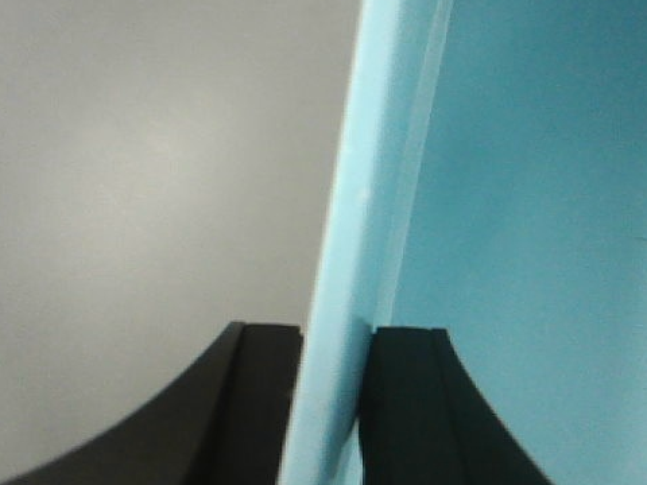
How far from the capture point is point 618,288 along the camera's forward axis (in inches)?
7.47

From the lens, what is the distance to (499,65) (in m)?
0.20

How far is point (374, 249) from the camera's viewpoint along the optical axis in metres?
0.12

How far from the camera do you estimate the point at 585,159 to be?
0.19 m

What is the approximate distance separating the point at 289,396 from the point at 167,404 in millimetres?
18

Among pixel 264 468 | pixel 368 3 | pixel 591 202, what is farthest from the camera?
pixel 591 202

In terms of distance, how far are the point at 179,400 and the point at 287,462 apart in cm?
1.7

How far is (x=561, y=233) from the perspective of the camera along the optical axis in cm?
19.4

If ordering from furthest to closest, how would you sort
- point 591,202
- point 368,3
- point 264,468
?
point 591,202, point 368,3, point 264,468

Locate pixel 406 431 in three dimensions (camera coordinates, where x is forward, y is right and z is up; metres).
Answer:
(0.088, 0.011, -0.025)

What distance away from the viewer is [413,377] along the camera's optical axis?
0.330 feet

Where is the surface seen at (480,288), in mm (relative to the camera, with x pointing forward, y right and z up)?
(209, 49, -15)

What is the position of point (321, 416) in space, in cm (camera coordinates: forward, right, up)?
(9.0, 0.0, -2.4)

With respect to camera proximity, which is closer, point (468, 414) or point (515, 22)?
point (468, 414)

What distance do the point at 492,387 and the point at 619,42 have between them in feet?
0.36

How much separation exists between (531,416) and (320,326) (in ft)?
0.45

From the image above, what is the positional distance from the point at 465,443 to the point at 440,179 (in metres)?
0.15

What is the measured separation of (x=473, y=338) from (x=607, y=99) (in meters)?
0.08

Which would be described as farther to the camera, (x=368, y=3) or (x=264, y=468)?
(x=368, y=3)

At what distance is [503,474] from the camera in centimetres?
8.0

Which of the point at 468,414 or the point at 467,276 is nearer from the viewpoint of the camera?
the point at 468,414

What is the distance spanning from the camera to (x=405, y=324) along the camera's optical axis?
8.48 inches

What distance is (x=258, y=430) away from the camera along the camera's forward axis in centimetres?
9.0
